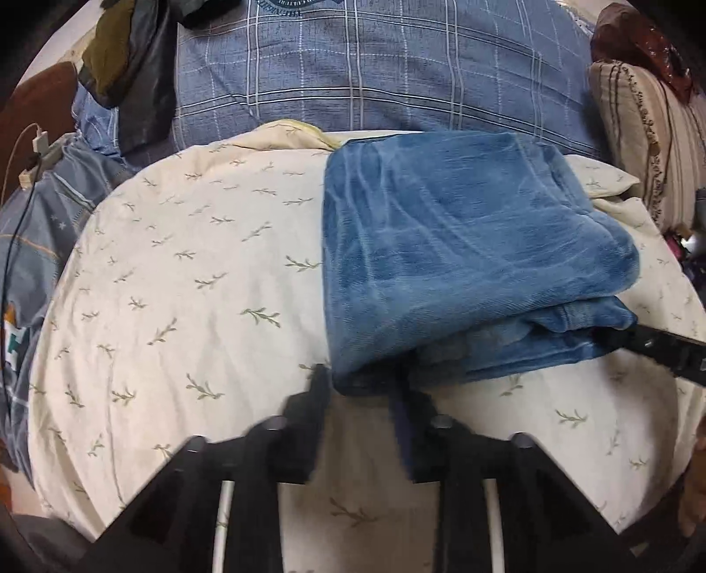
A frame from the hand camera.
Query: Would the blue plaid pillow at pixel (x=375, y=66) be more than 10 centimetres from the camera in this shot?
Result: Yes.
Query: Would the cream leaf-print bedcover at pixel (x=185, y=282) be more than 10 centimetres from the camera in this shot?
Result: Yes.
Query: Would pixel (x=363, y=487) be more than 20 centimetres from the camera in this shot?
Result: No.
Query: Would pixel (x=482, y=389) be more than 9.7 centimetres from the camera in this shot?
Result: Yes.
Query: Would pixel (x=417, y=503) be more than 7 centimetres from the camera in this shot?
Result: Yes.
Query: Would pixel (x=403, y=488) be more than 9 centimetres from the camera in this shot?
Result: Yes.
